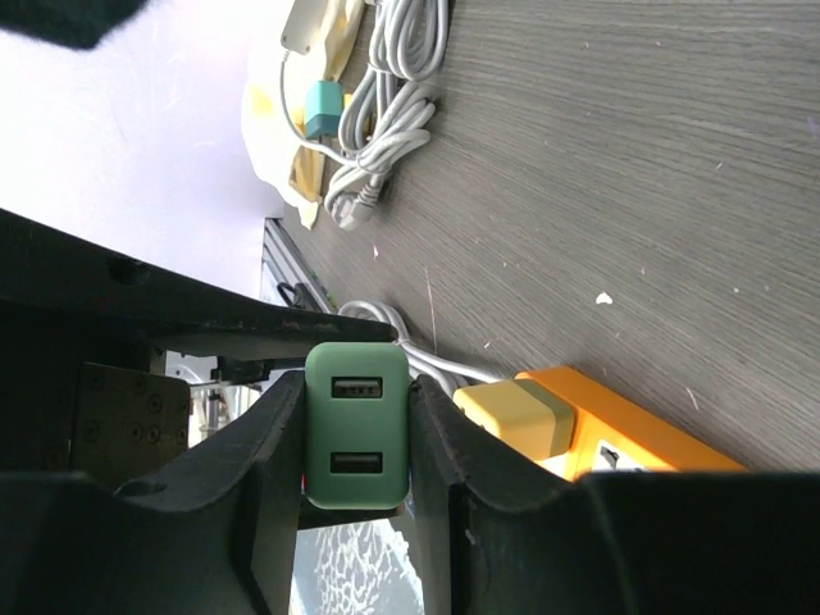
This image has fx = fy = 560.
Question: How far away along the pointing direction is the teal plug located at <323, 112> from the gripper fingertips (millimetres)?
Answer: In the gripper's forward direction, the gap from the tips to the teal plug located at <323, 112> measures 385 millimetres.

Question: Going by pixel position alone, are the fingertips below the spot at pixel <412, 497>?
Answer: No.

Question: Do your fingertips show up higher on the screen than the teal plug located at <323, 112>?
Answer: No.

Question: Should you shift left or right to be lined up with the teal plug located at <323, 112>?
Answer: The teal plug located at <323, 112> lies to the gripper's left.

